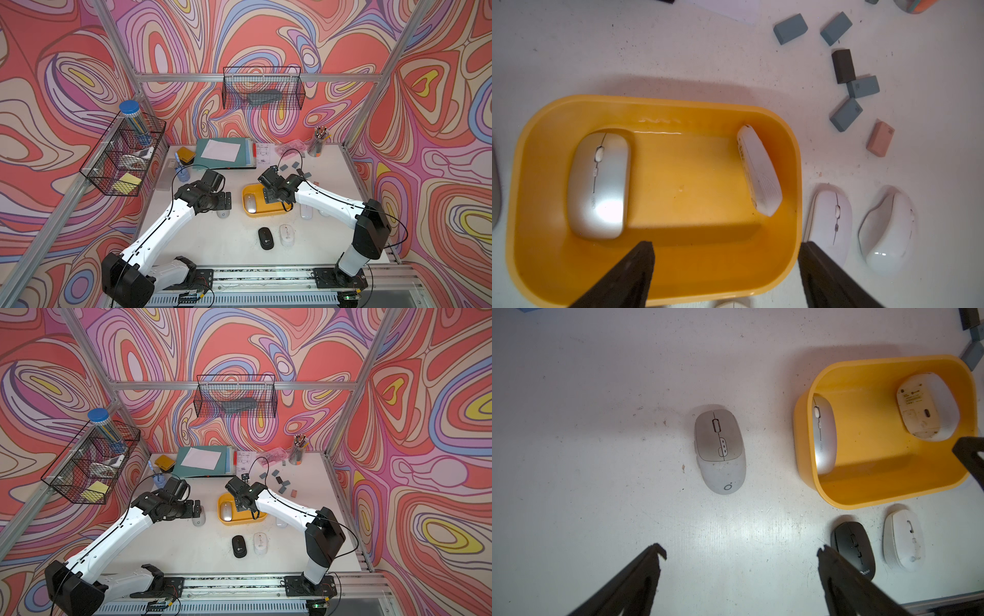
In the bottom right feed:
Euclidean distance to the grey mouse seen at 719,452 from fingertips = 13.3 cm.
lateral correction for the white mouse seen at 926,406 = Right.
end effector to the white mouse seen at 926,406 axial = 18.7 cm.
